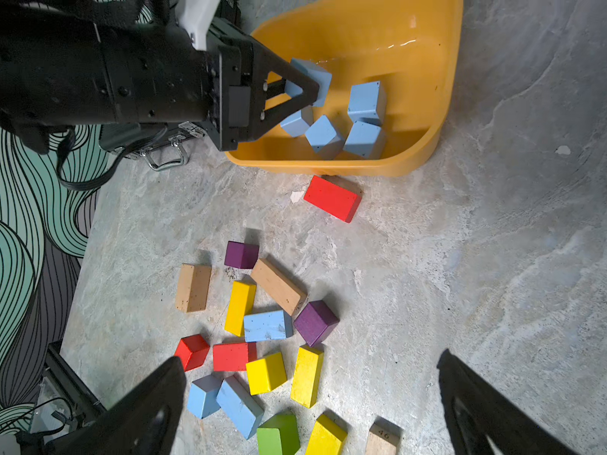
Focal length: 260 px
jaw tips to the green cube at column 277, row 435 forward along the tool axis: 7.8 centimetres
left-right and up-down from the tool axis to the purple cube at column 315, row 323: right: 0.9 centimetres, then down: 10.5 centimetres
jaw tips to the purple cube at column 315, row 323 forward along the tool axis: 12.2 centimetres
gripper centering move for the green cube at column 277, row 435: left: 2.9 centimetres, then down: 20.0 centimetres
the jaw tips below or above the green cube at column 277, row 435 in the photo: above
